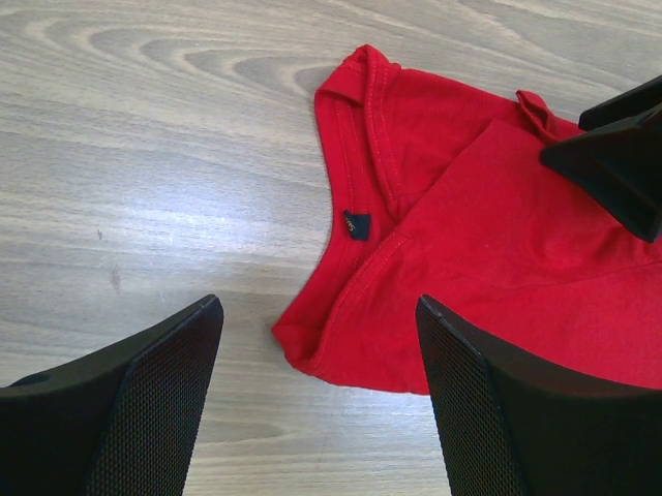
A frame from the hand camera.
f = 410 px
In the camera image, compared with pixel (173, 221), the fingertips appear lower.
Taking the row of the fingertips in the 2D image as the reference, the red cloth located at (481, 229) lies above it.
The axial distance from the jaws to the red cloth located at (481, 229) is 10 cm.
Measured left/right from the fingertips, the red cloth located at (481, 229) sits 10 cm to the right.
